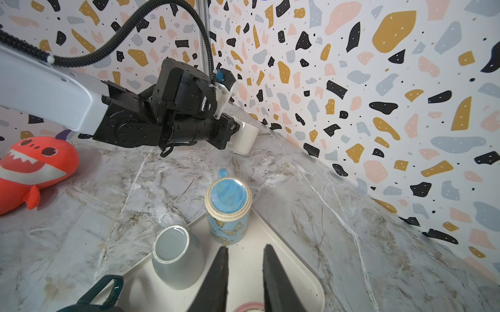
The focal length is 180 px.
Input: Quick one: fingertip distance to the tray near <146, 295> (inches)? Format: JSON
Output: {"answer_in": 12.6}
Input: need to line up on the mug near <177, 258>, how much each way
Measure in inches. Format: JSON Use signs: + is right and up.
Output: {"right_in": -3.9, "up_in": -5.8}
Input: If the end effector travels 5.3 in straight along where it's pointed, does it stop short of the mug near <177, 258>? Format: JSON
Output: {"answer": false}
